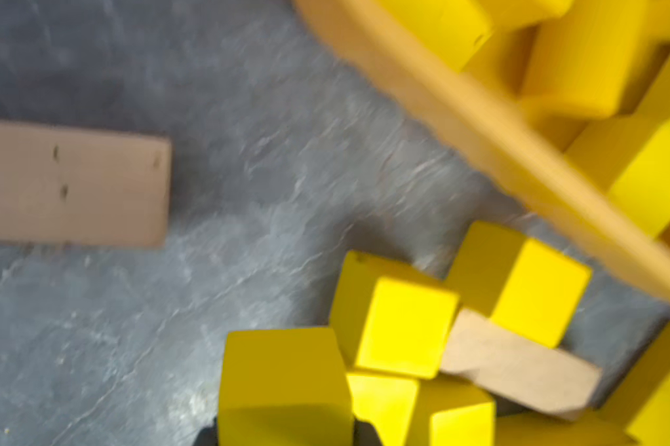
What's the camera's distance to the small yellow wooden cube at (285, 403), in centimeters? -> 7.7 cm
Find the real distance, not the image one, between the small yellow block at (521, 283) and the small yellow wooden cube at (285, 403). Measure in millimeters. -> 112 mm
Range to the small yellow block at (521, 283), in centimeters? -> 15.2 cm
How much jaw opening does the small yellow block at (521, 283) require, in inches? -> 1.2 in
